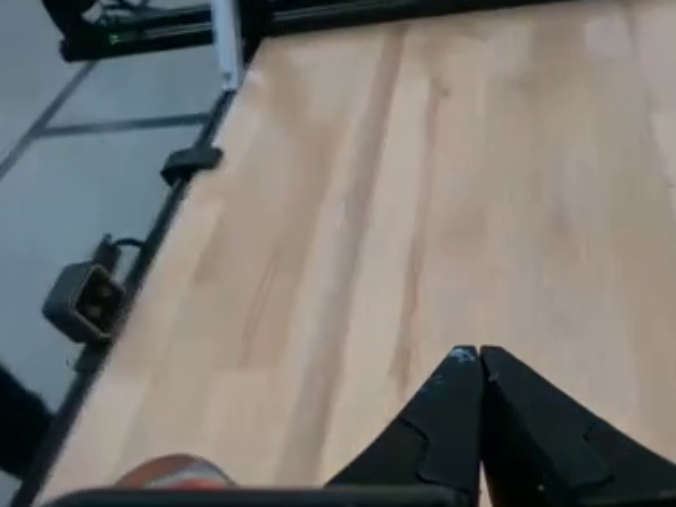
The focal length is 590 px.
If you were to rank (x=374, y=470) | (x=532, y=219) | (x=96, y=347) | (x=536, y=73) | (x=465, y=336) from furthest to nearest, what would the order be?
(x=536, y=73)
(x=96, y=347)
(x=532, y=219)
(x=465, y=336)
(x=374, y=470)

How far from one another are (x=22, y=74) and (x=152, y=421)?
2962 mm

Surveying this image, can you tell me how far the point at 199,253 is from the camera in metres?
0.514

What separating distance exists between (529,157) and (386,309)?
0.612ft

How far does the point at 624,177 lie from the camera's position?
0.435 meters

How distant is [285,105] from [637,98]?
0.353 meters

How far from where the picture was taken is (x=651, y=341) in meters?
0.341

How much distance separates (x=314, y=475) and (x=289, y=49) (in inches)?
20.68

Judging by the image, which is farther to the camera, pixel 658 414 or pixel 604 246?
pixel 604 246

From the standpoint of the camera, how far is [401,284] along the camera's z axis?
429 mm

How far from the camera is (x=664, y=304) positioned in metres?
0.355

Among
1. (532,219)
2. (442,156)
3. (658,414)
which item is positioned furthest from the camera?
(442,156)

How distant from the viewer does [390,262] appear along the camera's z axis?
44.7 centimetres

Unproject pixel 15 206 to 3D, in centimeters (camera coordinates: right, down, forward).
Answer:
(-111.8, -16.3, 219.9)

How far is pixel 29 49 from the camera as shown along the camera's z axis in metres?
3.066

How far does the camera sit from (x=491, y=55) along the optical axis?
595mm

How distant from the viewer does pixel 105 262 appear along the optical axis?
19.13 inches

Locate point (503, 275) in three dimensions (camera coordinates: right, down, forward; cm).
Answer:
(12.1, 1.6, 40.8)

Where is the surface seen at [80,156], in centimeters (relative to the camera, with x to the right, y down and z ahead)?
(-95.0, -36.3, 231.9)

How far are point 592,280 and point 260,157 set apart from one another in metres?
0.338

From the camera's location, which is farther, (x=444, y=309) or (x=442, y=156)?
(x=442, y=156)

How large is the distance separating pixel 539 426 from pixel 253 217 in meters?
0.473

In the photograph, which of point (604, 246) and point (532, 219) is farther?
point (532, 219)
